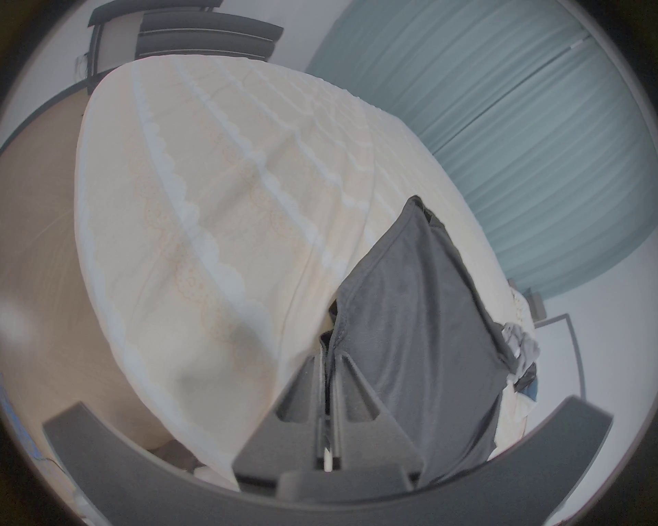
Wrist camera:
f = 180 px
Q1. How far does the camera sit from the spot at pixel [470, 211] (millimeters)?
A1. 863 mm, roughly.

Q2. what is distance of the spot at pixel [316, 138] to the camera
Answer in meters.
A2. About 0.211 m.

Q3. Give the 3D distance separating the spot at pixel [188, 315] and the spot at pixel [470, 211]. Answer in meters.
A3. 1.260 m

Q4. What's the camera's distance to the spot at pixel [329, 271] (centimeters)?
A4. Close to 13.9 cm.

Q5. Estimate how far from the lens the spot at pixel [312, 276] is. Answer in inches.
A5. 5.1 in.

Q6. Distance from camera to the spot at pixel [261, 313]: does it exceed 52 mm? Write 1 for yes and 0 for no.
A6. 1

